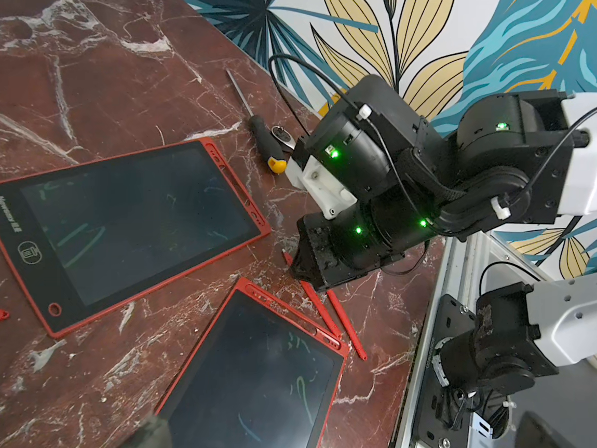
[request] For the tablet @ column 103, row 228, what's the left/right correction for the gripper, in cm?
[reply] left 22.7 cm
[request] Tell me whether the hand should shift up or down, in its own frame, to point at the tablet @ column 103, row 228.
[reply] down
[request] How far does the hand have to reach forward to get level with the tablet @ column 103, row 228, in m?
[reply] 0.234 m
